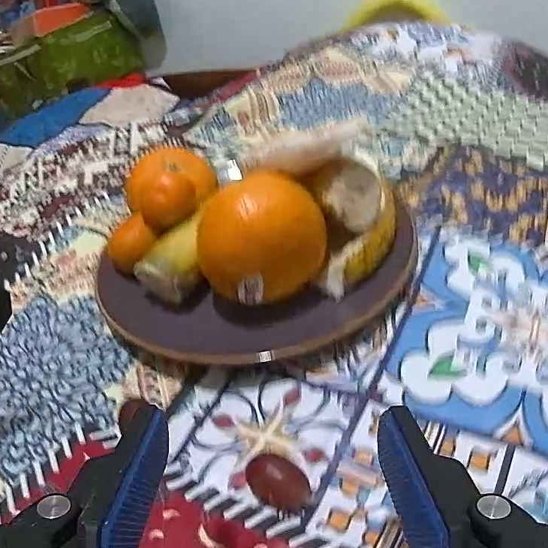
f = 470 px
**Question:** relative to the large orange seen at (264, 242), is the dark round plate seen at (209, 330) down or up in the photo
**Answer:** down

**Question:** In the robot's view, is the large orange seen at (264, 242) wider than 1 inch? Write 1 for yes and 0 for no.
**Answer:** 1

